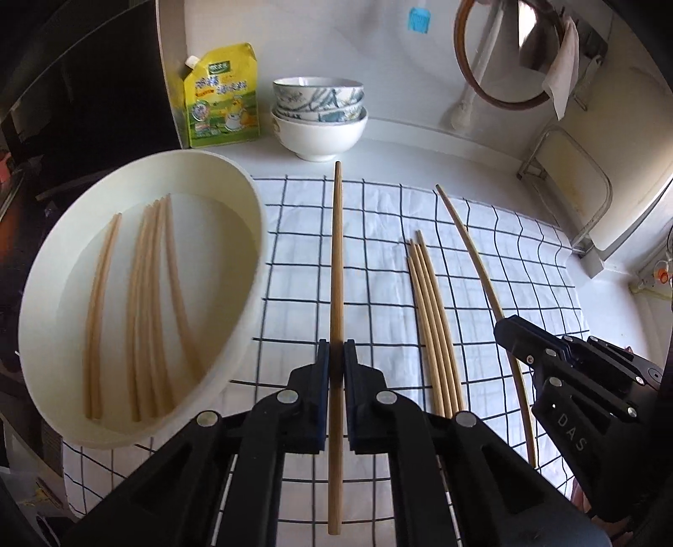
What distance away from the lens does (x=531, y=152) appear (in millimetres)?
381

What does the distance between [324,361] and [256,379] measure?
11.8cm

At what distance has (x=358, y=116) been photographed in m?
0.293

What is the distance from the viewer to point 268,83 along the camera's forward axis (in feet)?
1.019

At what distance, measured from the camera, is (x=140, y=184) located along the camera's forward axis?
0.226 m

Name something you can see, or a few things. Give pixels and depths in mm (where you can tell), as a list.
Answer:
- white oval basin [236,320]
- checked cloth [379,236]: 282 mm
- dark appliance [84,97]
- yellow-green pouch [221,97]: 305 mm

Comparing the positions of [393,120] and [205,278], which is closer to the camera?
[205,278]

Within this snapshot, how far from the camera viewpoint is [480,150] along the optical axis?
15.91 inches

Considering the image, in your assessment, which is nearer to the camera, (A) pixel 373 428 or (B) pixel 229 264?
(A) pixel 373 428

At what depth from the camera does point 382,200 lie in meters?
0.299

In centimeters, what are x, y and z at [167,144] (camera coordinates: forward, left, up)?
(31.2, 27.8, 22.6)

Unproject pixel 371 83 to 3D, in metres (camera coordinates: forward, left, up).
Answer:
(0.322, -0.056, 0.322)

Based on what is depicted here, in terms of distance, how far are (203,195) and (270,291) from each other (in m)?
0.140

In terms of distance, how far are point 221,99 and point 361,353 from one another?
422 millimetres

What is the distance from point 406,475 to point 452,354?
19.5cm

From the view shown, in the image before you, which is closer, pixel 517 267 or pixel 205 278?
pixel 205 278

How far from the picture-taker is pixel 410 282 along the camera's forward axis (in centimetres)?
25.5

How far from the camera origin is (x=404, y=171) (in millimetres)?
364
